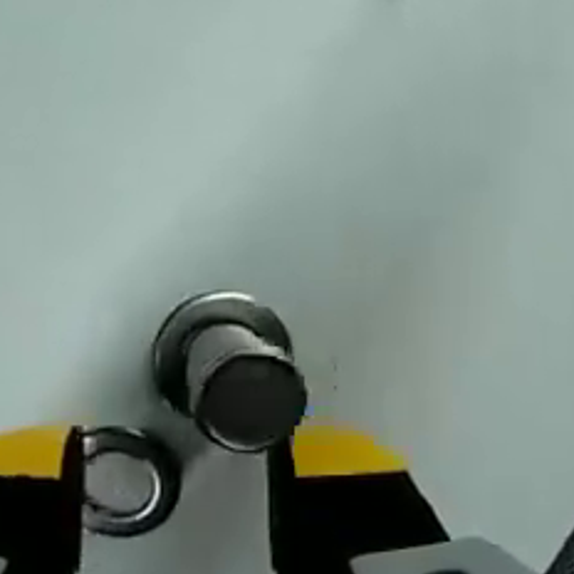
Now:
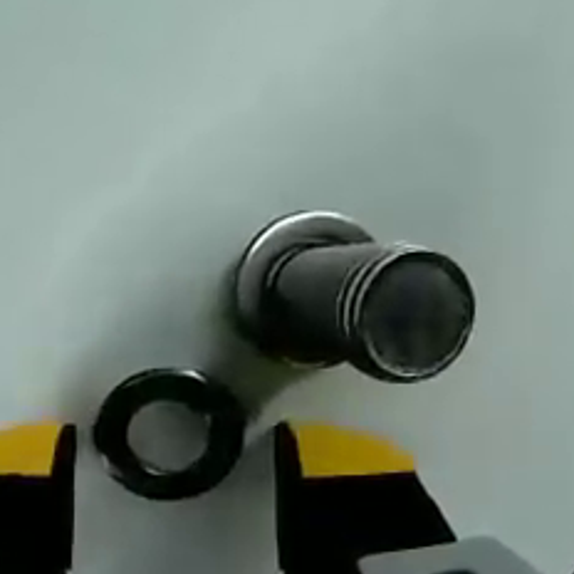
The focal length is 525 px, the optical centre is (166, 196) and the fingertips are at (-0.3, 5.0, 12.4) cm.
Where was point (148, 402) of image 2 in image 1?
[99, 454]
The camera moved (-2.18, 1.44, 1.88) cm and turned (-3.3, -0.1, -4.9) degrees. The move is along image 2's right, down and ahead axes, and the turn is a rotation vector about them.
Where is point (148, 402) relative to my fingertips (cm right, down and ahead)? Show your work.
Match in image 1: (99, 454)
Lens distortion: too large to triangulate
Depth by eye ≈ 12.2 cm
Right of the camera ≈ -0.5 cm
Down from the camera ≈ 5.1 cm
From the fingertips = (right, down, depth) − fingertips = (-0.5, 5.1, 12.2) − (-0.3, 5.0, 12.4) = (-0.2, 0.1, -0.2) cm
Between the fingers? yes
